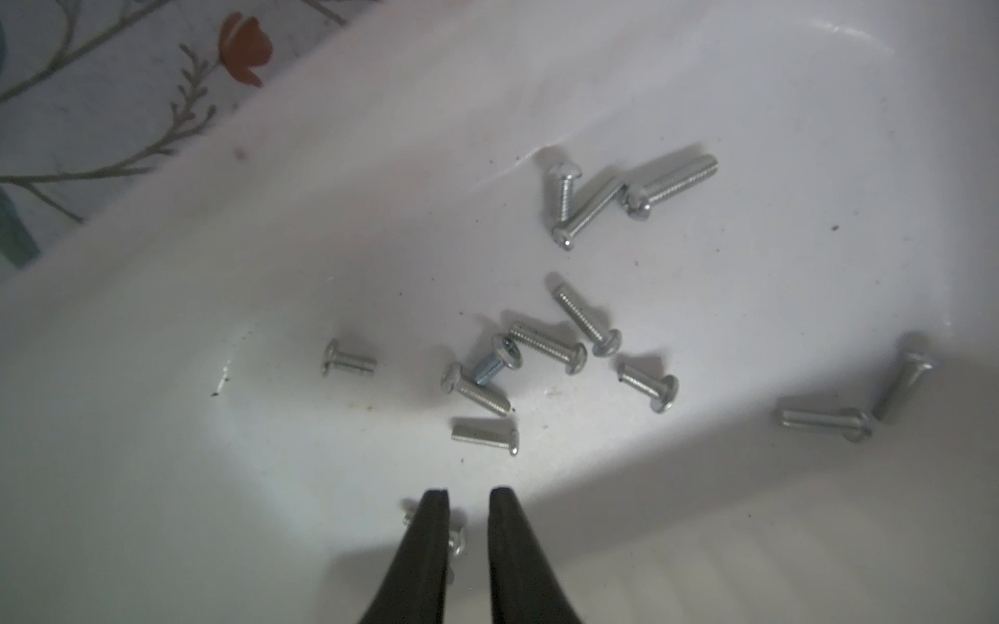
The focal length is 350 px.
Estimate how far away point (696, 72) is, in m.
0.086
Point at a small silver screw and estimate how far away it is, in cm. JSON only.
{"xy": [699, 170], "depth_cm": 9.1}
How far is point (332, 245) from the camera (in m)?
0.100
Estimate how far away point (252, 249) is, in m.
0.103
